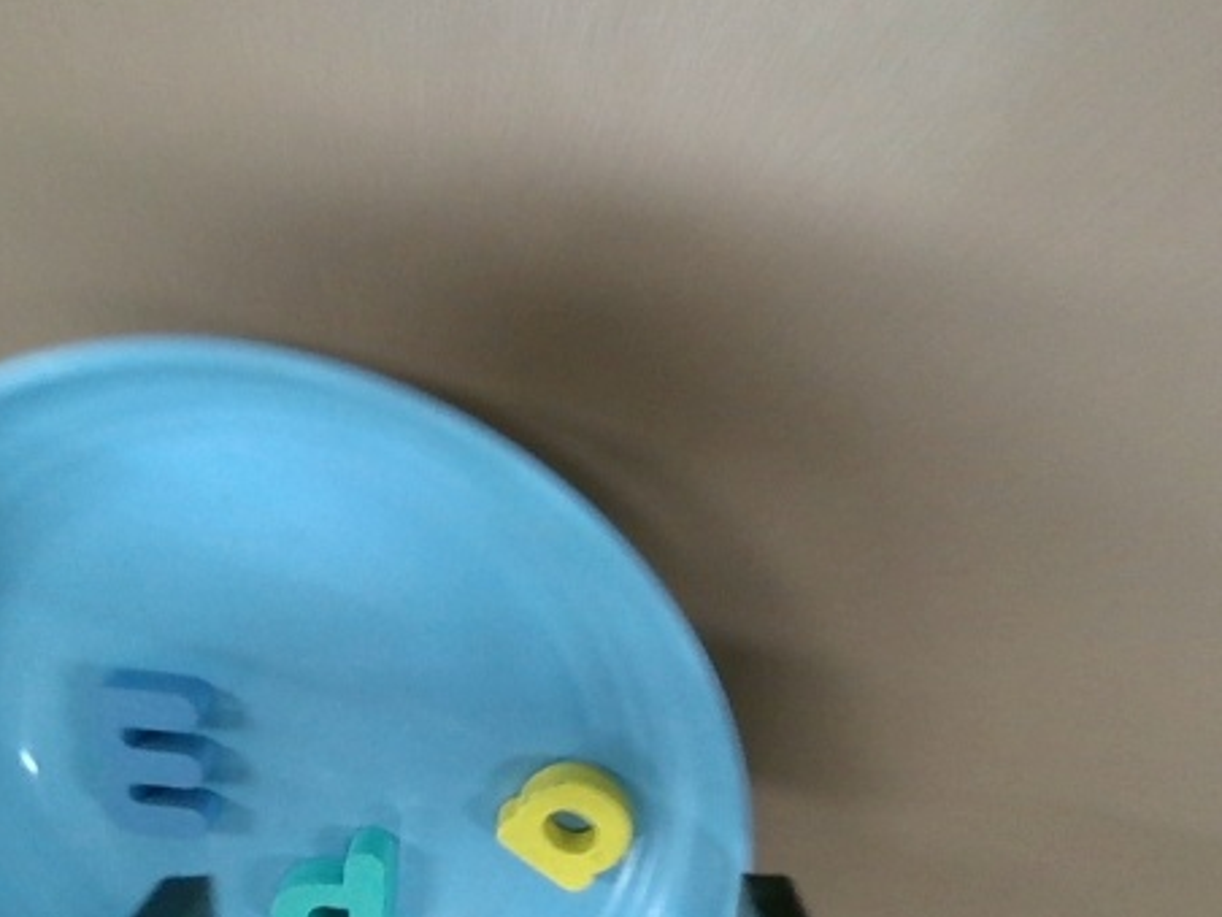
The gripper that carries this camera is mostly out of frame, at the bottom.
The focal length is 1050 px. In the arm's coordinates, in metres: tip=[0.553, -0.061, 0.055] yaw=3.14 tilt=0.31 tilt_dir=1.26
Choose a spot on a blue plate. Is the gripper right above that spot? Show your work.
Blue plate: at (412, 623)
Going straight down, the gripper lands at: (520, 707)
Gap right in the image ≈ -0.021 m
Gap up in the image ≈ 0.019 m
Image right, in the arm's axes = (cos(yaw), sin(yaw)) = (cos(3.14), sin(3.14)) = (-1.000, 0.002)
Image up, in the arm's axes = (-sin(yaw), cos(yaw)) = (-0.002, -1.000)
Move = gap right × image right + gap up × image up = -0.021 × (-1.000, 0.002) + 0.019 × (-0.002, -1.000) = (0.021, -0.019) m
New position = tip + move = (0.553, -0.061) + (0.021, -0.019) = (0.574, -0.080) m
Length of the move = √(0.021² + (-0.019)²) = 0.028 m
Lined up (within 0.02 m)? 0.028 ≥ 0.02, so no
